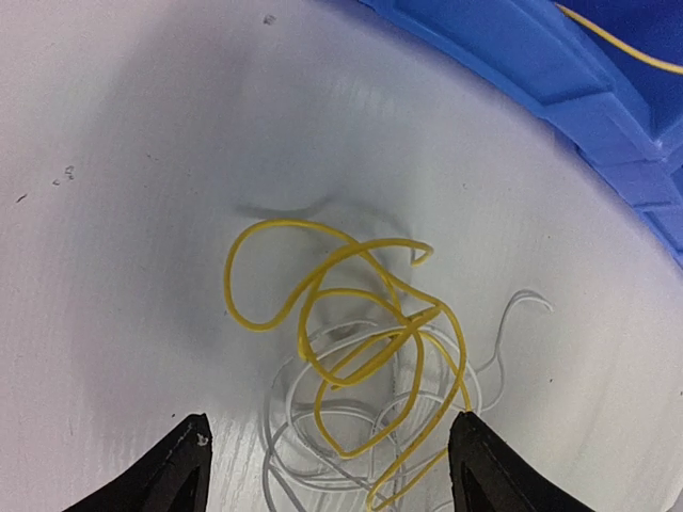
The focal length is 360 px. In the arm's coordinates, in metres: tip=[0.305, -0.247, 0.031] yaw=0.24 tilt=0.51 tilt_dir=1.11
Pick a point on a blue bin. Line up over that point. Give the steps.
Blue bin: pixel (617, 106)
Going straight down, the gripper lands at: (303, 399)
Offset right in the picture ≈ 0.087 m
Offset up in the picture ≈ 0.099 m
Picture right, in the arm's axes = (cos(yaw), sin(yaw)) = (cos(0.24), sin(0.24)) = (0.971, 0.238)
Picture up, in the arm's axes = (-sin(yaw), cos(yaw)) = (-0.238, 0.971)
Move = offset right * picture right + offset up * picture up = 0.087 * (0.971, 0.238) + 0.099 * (-0.238, 0.971) = (0.061, 0.117) m
New position = tip + move = (0.305, -0.247) + (0.061, 0.117) = (0.366, -0.130) m
Length of the move = sqrt(0.061^2 + 0.117^2) = 0.132 m
Lined up already (within 0.02 m)? 0.132 >= 0.02, so no
